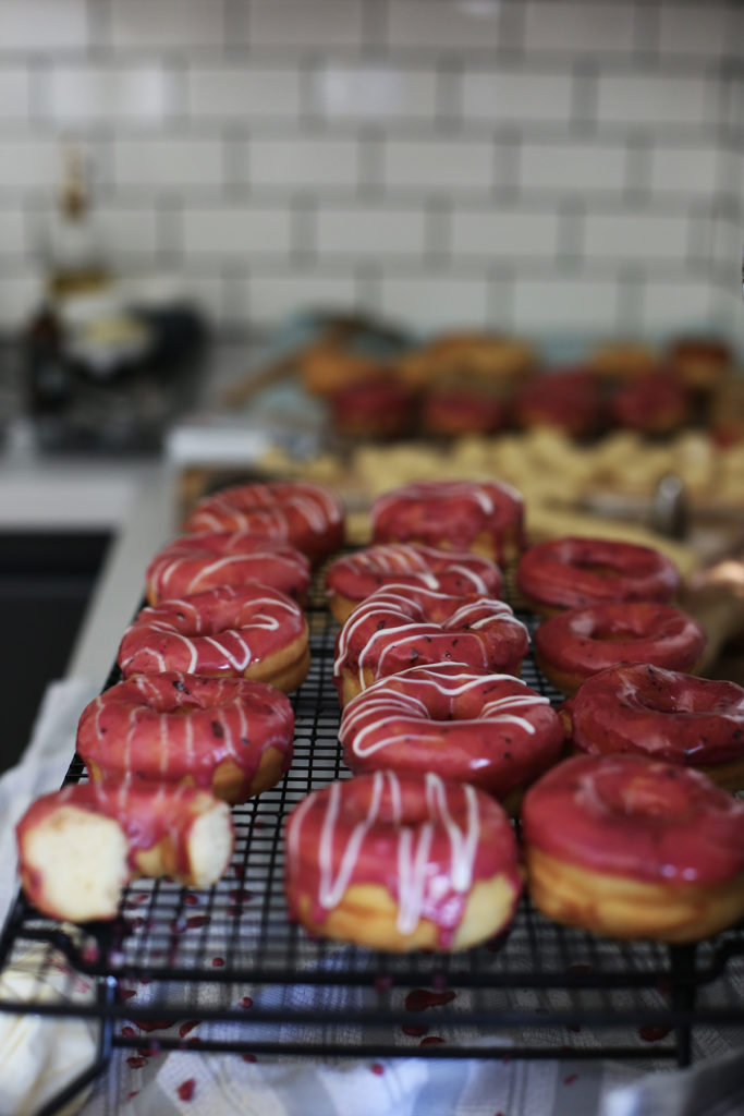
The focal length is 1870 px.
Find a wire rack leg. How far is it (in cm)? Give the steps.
Position in the image: (683, 996)
Edge pixels: (682, 945), (684, 1066)
Apparent size = sqrt((684 - 682)^2 + (1066 - 945)^2) = 121 px
True size ≈ 5.0 cm
Distance = focal length * true size / apparent size = 1870 * 5.0 / 121 = 77.3 cm
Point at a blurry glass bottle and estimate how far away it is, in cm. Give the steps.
Position in the image: (74, 237)
Edge pixels: (73, 146), (75, 296)
Apparent size = sqrt((75 - 73)^2 + (296 - 146)^2) = 150 px
True size ≈ 16.1 cm
Distance = focal length * true size / apparent size = 1870 * 16.1 / 150 = 200.7 cm
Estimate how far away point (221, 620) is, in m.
0.942
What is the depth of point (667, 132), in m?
2.050
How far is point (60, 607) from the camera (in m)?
1.659
